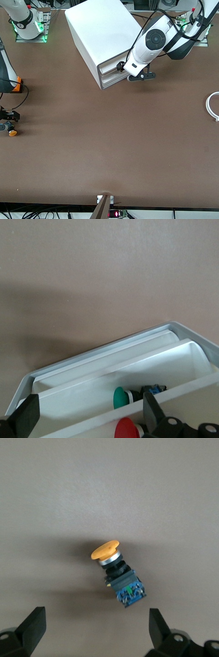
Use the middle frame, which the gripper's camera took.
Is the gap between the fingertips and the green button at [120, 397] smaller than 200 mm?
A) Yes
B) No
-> A) Yes
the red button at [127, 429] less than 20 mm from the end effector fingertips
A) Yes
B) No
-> B) No
